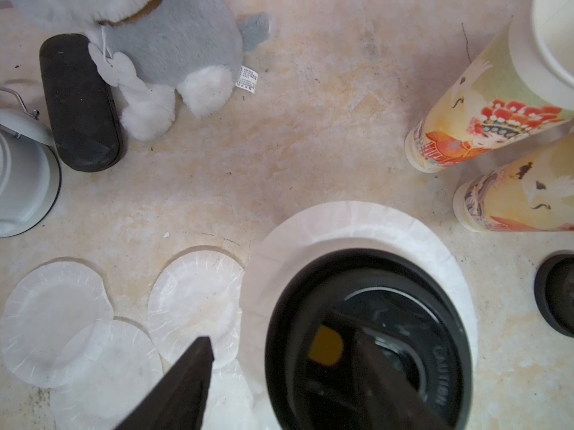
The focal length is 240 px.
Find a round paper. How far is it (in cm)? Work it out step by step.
Position in the image: (57, 309)
Opposite edges: (7, 299), (103, 347)
Size in pixels = √((103 - 7)² + (347 - 299)²) = 107 px
Physical size ≈ 11.8 cm
Distance from the camera = focal length × physical size / size in pixels = 240 × 11.8 / 107 = 26.5 cm
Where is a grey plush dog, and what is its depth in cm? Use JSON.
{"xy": [184, 42], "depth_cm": 22.1}
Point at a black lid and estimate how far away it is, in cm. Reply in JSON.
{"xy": [567, 282], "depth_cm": 27.0}
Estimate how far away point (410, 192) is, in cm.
30.1
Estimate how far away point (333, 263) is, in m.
0.106
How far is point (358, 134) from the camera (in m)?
0.310
